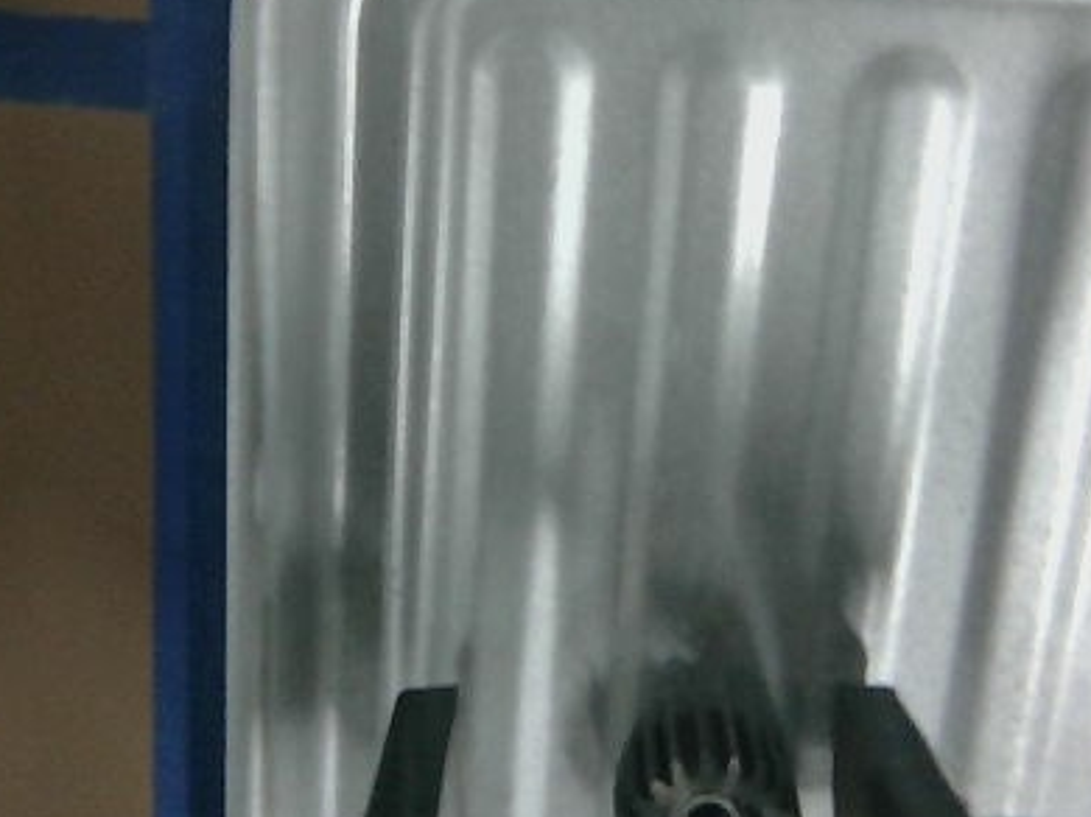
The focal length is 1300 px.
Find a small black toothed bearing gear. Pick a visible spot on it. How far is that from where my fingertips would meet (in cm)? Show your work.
Where the fingertips would meet: at (644, 762), depth ≈ 16.0 cm
Small black toothed bearing gear: at (706, 784), depth ≈ 14.6 cm
Forward = object depth − fingertip depth = 14.6 − 16.0 = -1.4 cm
Right of the fingertips ≈ 0.6 cm
Down from the fingertips ≈ -0.3 cm
Straight-line distance = √(forward² + right² + down²) = √((-1.4)² + 0.6² + (-0.3)²) = 1.6 cm
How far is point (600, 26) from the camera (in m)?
0.14
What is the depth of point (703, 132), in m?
0.14
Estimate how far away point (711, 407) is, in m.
0.15
